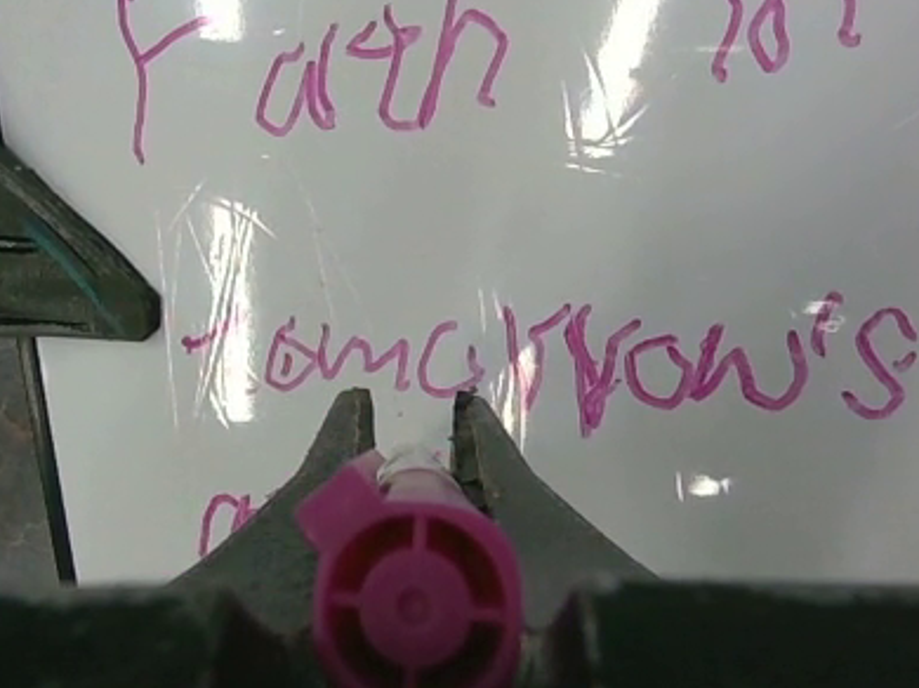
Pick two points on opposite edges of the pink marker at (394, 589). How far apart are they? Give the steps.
Real span: about 1.4 cm
Edges: (313, 601), (519, 572)
Span in pixels = sqrt((519 - 313)^2 + (601 - 572)^2) = 208 px
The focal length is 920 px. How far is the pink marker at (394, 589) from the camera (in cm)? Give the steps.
Depth = focal length * real span / span in pixels = 920 * 1.4 / 208 = 6.2 cm
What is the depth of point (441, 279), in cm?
21.9
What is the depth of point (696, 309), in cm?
20.4
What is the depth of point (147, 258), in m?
0.239
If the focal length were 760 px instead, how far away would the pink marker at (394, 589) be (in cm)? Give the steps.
Depth = focal length * real span / span in pixels = 760 * 1.4 / 208 = 5.1 cm
